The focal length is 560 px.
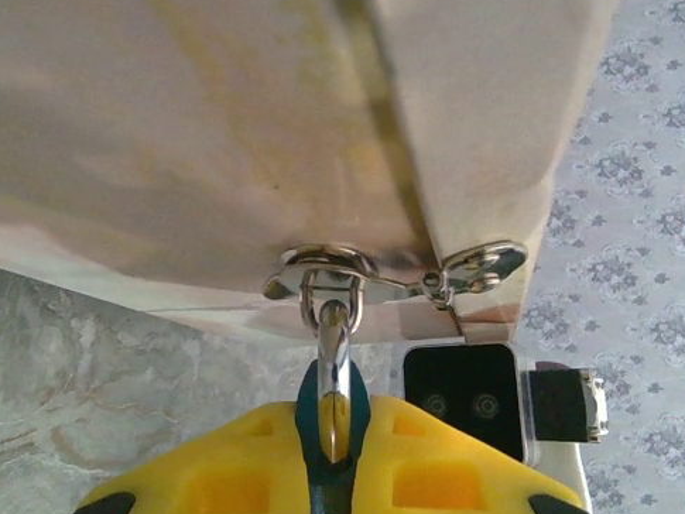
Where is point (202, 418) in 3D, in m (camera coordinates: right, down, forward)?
(-0.057, 0.066, 0.227)

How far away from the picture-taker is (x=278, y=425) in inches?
3.24

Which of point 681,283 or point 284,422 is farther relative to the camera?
point 681,283

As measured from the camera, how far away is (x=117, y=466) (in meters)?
0.177

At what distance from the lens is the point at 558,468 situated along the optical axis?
7.03 inches

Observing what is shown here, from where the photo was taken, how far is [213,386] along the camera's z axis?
23.4 centimetres

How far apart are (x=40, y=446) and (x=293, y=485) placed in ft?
0.362

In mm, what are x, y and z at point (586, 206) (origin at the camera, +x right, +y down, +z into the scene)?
(272, -56, 625)

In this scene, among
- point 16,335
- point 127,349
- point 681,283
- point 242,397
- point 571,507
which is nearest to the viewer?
point 571,507

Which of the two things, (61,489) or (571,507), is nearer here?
(571,507)

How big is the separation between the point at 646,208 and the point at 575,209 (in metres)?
0.071

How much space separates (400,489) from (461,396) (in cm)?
12.8

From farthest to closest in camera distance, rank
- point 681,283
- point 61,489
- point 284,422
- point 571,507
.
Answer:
point 681,283 → point 61,489 → point 284,422 → point 571,507

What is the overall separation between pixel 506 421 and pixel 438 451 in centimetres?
12.1

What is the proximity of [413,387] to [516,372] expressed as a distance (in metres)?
0.037

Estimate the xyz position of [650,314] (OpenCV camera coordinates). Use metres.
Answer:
(0.329, 0.061, 0.605)

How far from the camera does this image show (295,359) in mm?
328

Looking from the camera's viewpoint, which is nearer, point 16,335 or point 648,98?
point 16,335

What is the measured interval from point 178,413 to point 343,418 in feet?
0.492

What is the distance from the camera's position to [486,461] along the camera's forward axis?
0.072 m

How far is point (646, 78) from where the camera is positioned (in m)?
0.609

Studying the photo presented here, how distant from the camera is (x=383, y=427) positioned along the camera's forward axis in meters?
0.082

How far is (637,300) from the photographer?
60.9cm
